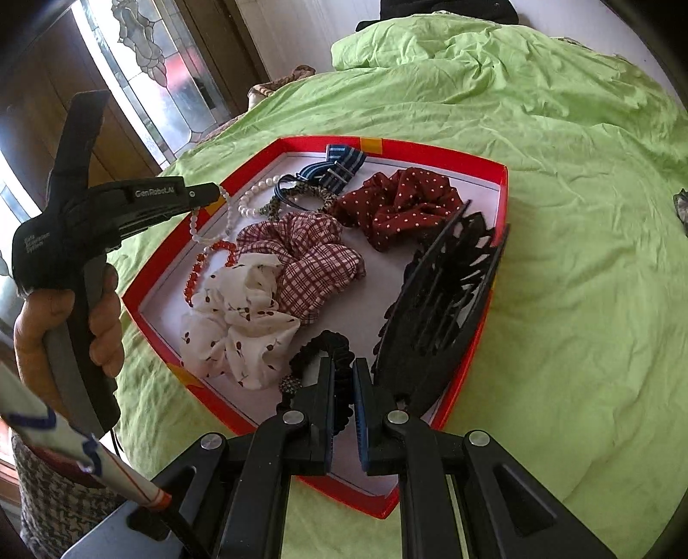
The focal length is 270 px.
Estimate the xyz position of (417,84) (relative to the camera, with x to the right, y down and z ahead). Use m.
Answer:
(0.132, -0.356, 0.321)

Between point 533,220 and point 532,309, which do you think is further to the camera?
point 533,220

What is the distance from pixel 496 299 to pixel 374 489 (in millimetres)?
134

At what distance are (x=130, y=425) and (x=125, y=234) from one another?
16.2 cm

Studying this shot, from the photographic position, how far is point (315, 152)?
0.282 metres

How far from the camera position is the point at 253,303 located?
13.6 cm

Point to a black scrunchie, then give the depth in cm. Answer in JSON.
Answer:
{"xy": [318, 346], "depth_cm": 13.9}

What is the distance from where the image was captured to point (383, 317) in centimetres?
15.6

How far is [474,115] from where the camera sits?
0.957ft

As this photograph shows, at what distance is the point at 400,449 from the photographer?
0.213ft

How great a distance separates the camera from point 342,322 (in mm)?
160

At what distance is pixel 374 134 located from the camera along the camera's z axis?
0.292 m

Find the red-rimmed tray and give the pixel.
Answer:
(501, 181)

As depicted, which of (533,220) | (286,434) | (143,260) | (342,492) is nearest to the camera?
(286,434)

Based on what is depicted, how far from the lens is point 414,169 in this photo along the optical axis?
171 millimetres

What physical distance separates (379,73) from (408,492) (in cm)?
52.9

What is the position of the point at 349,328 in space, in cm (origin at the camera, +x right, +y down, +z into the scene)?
(0.6, 1.9, 15.7)

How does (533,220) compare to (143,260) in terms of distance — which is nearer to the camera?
(533,220)

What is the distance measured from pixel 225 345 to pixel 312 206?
143 mm
